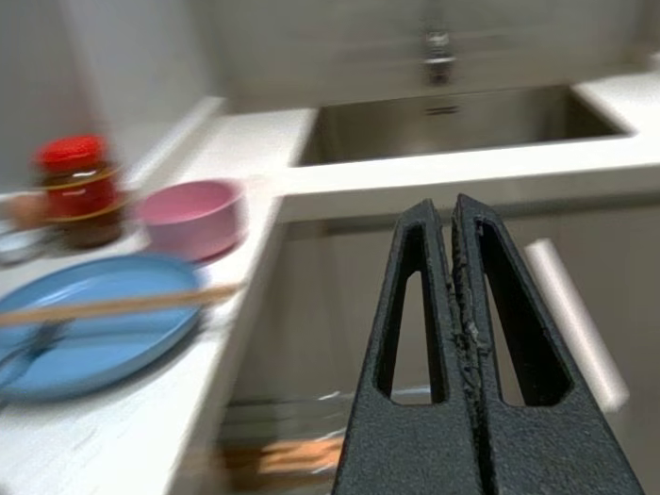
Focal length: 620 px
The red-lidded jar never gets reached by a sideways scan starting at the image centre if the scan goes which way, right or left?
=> right
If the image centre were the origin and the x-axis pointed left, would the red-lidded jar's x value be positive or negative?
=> positive
